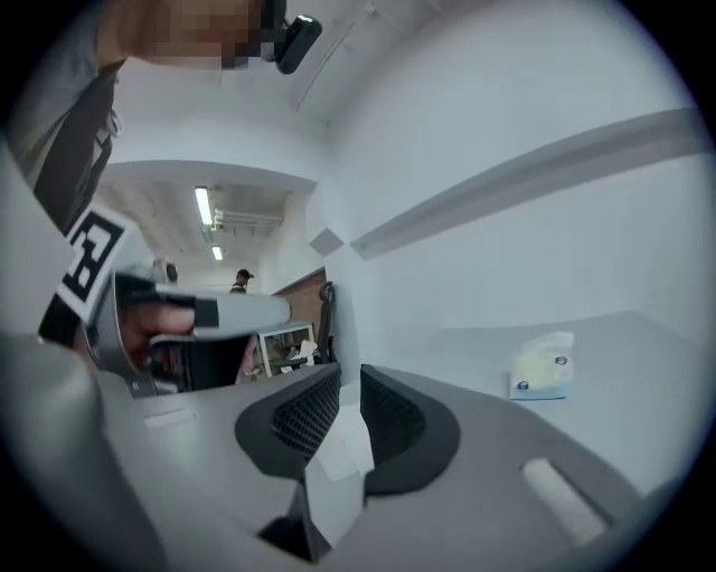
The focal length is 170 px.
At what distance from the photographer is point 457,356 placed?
92.8 cm

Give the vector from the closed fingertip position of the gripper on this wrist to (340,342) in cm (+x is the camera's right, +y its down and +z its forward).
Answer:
(-14.7, 53.5, 149.5)

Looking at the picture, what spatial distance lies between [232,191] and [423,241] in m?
3.627

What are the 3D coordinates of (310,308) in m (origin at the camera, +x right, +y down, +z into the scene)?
(-0.800, 0.456, 2.865)

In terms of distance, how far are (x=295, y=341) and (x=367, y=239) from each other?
9.516 feet

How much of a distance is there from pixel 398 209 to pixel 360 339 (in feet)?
3.472

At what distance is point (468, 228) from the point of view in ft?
2.802

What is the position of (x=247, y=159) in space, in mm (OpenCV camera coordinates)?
(-935, -1069, 1110)

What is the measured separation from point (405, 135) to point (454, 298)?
1.135 meters

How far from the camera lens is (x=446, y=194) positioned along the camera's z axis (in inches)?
32.25

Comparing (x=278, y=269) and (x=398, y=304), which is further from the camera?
(x=278, y=269)

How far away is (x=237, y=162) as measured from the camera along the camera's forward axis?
105.6 cm

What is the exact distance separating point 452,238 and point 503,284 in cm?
40.0

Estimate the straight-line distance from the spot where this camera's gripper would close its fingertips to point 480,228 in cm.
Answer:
104.9

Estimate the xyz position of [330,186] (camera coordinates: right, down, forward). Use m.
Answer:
(-0.250, -0.946, 1.501)

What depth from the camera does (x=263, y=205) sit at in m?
3.326

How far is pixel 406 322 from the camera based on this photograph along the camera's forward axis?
124.7 cm

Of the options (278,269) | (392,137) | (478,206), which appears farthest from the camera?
(278,269)

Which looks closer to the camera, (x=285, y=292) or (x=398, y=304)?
(x=398, y=304)

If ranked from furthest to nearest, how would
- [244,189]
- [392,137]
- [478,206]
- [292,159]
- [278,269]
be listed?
1. [278,269]
2. [244,189]
3. [292,159]
4. [392,137]
5. [478,206]

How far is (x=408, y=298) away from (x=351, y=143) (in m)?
1.536

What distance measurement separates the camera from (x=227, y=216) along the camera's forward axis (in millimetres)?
2763

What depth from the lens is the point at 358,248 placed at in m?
1.541

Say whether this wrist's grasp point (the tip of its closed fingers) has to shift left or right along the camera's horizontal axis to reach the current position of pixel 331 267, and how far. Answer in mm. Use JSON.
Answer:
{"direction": "left", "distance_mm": 241}

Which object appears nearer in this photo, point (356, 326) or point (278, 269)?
point (356, 326)

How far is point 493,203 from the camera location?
71.8 cm

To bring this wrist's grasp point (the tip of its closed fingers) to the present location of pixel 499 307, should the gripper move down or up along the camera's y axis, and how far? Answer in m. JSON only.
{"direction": "down", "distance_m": 0.082}
